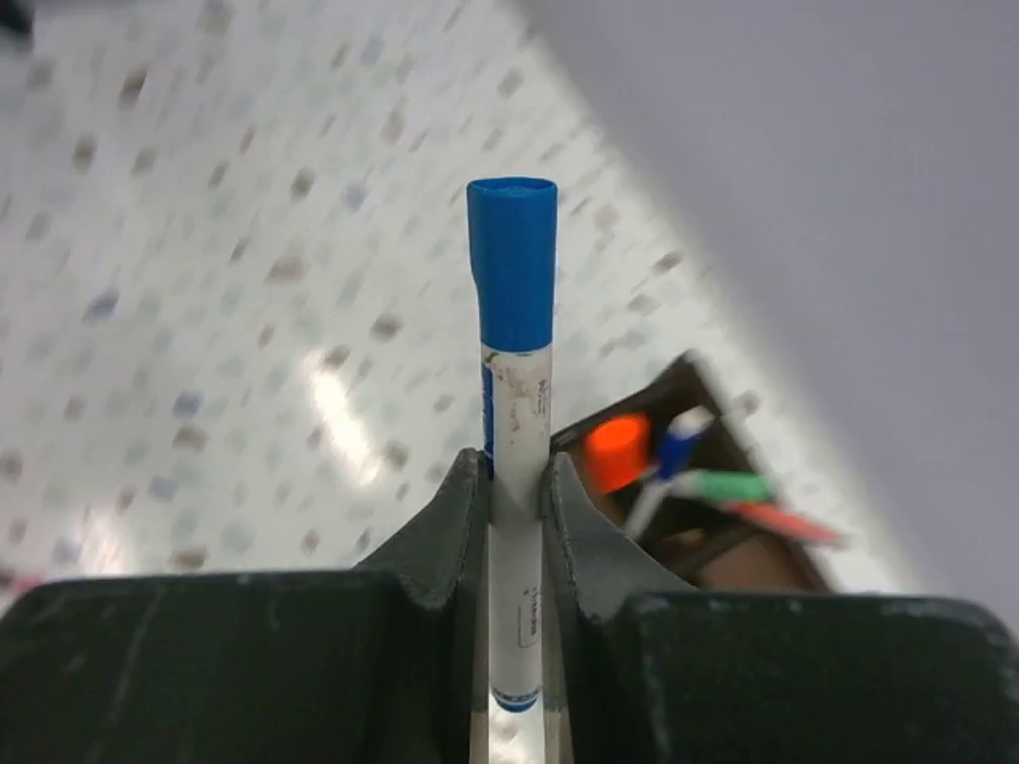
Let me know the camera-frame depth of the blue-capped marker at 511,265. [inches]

About 4.3 inches.

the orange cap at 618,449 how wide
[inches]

About 1.2 inches.

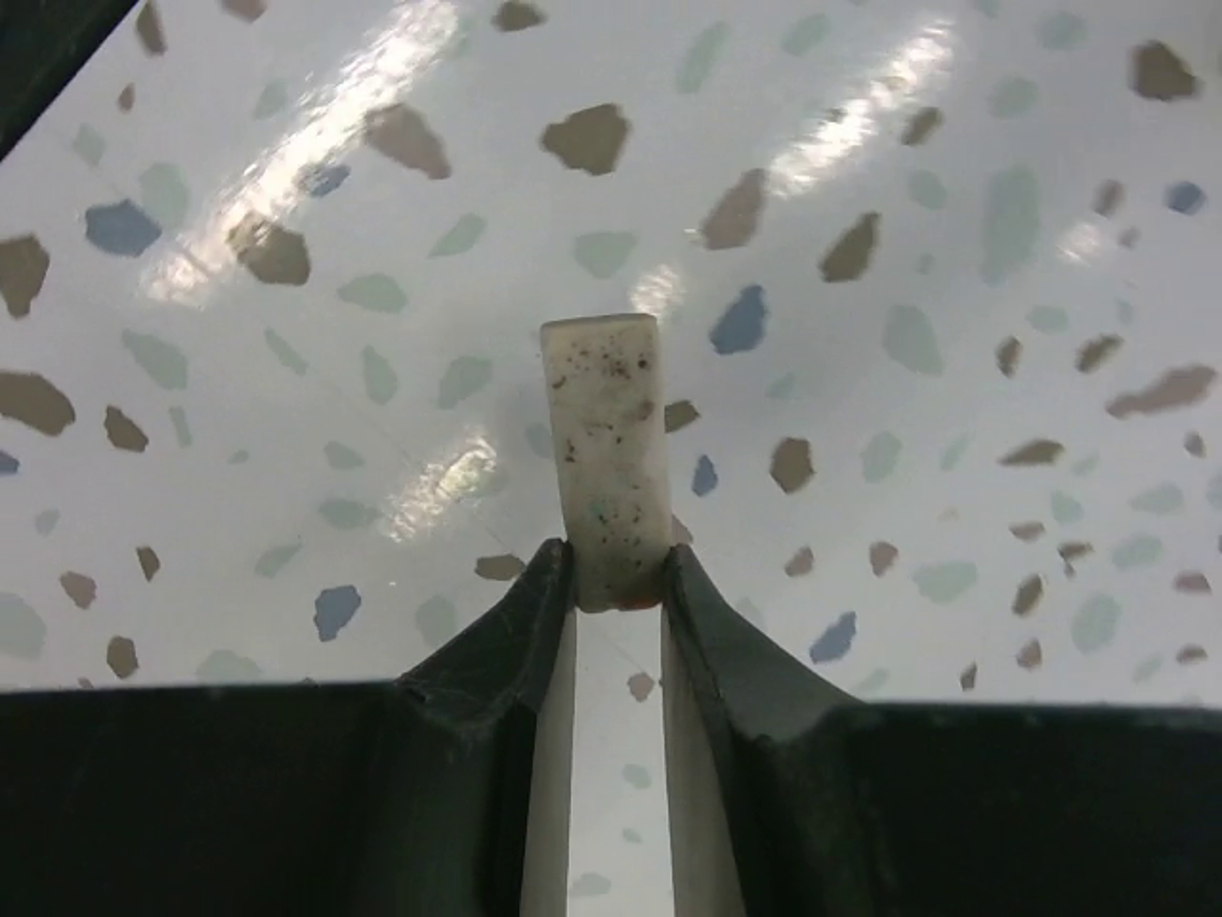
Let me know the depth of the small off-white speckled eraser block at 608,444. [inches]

About 5.1 inches.

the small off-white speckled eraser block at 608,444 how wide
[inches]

About 0.7 inches.

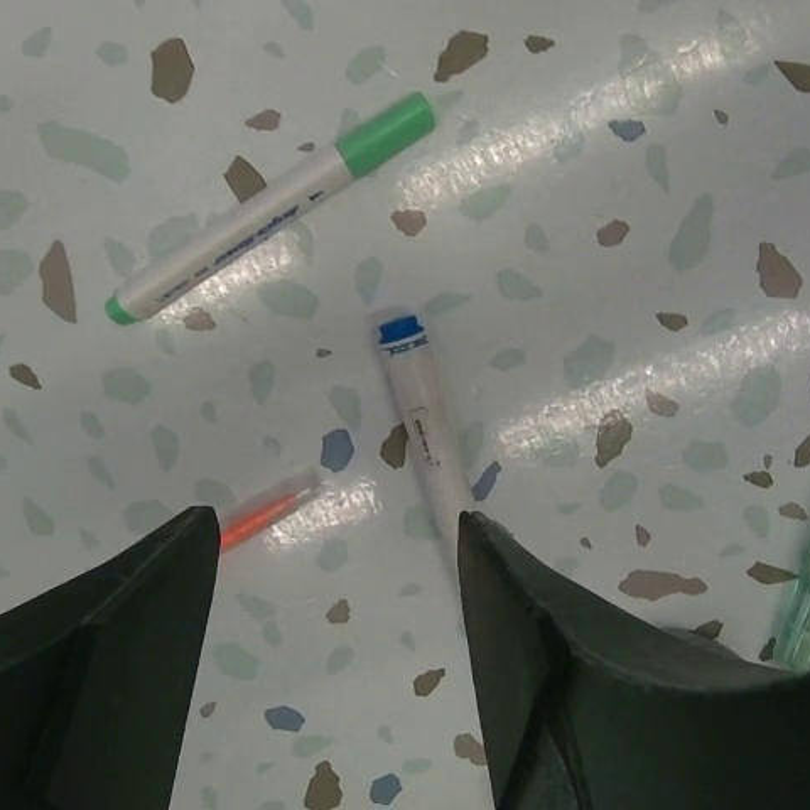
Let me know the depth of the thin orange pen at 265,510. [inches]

About 9.4 inches.

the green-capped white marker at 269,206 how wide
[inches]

About 0.5 inches.

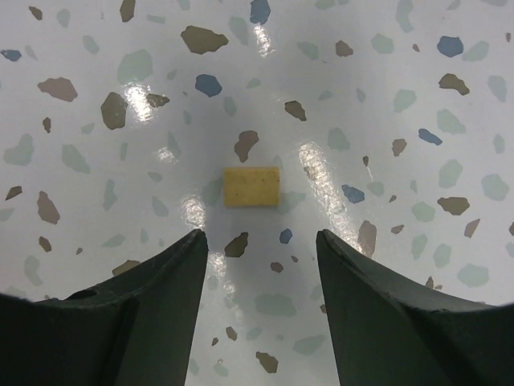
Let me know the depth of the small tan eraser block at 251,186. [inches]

About 7.1 inches.

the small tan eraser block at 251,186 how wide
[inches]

About 0.9 inches.

